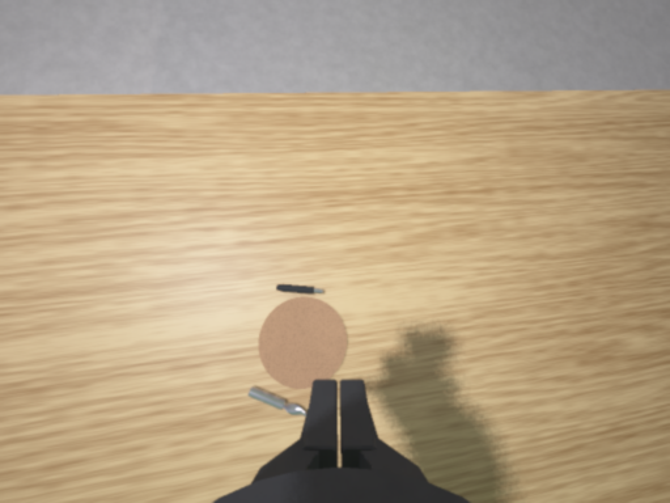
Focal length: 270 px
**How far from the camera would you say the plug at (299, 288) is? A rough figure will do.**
Somewhere near 0.29 meters.

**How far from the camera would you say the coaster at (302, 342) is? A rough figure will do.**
Somewhere near 0.28 meters.

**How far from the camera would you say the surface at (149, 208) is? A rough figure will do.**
Somewhere near 0.30 meters.

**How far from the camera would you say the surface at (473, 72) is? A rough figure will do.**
Somewhere near 1.48 meters.

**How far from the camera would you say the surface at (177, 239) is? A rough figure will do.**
Somewhere near 0.29 meters.

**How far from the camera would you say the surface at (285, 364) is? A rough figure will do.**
Somewhere near 0.28 meters.

